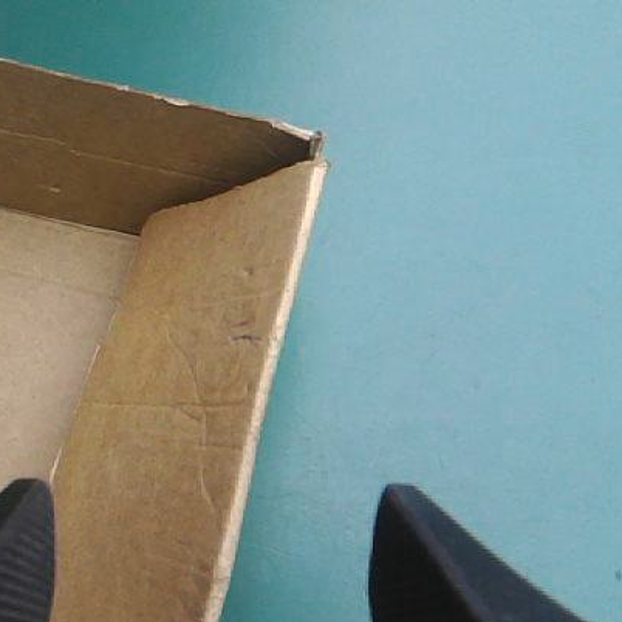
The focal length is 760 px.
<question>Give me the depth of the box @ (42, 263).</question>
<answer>about 32.5 cm</answer>
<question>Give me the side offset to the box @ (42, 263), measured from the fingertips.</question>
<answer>left 7.1 cm</answer>
